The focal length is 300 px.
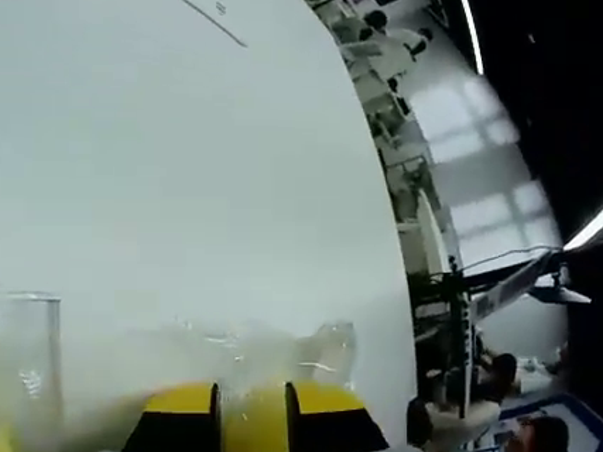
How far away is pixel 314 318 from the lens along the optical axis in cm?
21.2

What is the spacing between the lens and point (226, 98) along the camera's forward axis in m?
0.20

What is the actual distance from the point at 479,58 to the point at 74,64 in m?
5.72

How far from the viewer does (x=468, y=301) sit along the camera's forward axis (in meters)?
0.54

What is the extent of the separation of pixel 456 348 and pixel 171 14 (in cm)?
69.0

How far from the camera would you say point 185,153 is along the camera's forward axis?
147mm

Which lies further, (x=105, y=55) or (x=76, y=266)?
(x=105, y=55)

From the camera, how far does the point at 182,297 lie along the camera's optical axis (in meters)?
0.12

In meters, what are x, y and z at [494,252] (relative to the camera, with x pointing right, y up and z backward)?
(2.863, -0.323, -3.705)

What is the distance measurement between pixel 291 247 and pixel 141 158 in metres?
0.12

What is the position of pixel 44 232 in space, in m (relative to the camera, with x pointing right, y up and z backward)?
(-0.087, -0.001, -0.074)

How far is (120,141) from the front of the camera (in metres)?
0.11

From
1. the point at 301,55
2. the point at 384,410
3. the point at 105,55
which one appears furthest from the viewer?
the point at 301,55

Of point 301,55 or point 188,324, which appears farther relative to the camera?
point 301,55

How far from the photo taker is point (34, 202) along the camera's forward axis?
0.239 feet

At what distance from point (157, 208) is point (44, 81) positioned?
0.270ft

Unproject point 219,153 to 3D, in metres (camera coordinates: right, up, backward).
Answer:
(-0.048, 0.045, -0.172)

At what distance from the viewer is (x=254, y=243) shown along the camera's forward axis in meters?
0.18

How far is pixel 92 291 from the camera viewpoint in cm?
8.5

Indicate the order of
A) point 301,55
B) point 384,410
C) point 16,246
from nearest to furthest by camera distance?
1. point 16,246
2. point 384,410
3. point 301,55

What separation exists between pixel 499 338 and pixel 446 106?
368.1 centimetres

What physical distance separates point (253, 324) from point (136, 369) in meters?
0.07

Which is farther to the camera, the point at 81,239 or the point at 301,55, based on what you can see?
the point at 301,55
